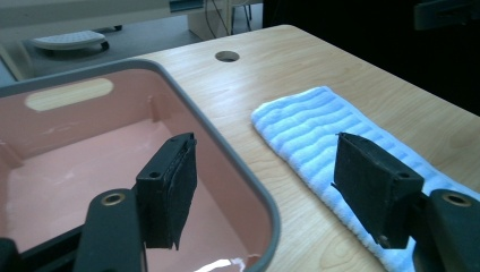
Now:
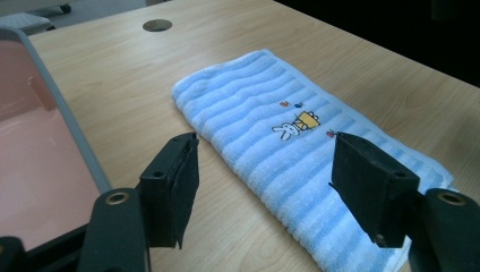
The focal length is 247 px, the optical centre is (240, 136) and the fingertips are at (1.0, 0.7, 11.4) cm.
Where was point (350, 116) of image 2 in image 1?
[402, 150]
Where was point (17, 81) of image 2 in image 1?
[140, 98]
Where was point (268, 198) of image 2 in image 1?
[342, 210]
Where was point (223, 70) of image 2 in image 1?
[292, 102]
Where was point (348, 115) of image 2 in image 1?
[400, 149]
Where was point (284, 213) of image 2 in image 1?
[356, 222]
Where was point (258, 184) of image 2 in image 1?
[333, 197]
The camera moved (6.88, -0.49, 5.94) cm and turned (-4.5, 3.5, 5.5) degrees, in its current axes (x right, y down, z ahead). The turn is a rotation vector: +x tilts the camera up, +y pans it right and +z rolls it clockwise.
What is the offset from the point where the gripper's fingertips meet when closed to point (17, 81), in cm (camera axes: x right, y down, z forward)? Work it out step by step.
Same point in image 1: (140, 98)
Lens distortion: small
With the camera's turn undone = (140, 98) rotated by (4.5, -3.5, -5.5) degrees = (116, 88)
Disparity in x = 116 - 17 = 99 px
Pixels from centre = 116 - 240 = -124 px
Depth = (focal length * move right - pixels from centre * move ahead) / disparity = (247 * 6.88 - (-124) * 5.94) / 99 = (1699.36 - (-736.56)) / 99 = 2435.92 / 99 = 24.6 cm
Right of the camera ≈ -22.5 cm
Down from the camera ≈ -5.6 cm
From the fingertips = (right, down, depth) - fingertips = (-22.5, -5.6, 24.6) - (1.0, 0.7, 11.4) = (-23.5, -6.3, 13.2) cm
Is that point where the fingertips would close? no
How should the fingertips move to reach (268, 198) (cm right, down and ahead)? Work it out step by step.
Same point in image 1: (342, 210)
Lens distortion: small
With the camera's turn undone = (342, 210) rotated by (4.5, -3.5, -5.5) degrees = (328, 179)
Disparity in x = 328 - 268 = 60 px
Pixels from centre = 328 - 240 = 88 px
Depth = (focal length * move right - pixels from centre * move ahead) / disparity = (247 * 6.88 - 88 * 5.94) / 60 = (1699.36 - 522.72) / 60 = 1176.64 / 60 = 19.6 cm
Right of the camera = (x - centre x) * depth / focal length = (268 - 240) * 19.6 / 247 = 2.2 cm
Down from the camera = (y - centre y) * depth / focal length = (198 - 136) * 19.6 / 247 = 4.9 cm
From the fingertips = (right, down, depth) - fingertips = (2.2, 4.9, 19.6) - (1.0, 0.7, 11.4) = (1.2, 4.2, 8.2) cm
Is that point where the fingertips would close? no
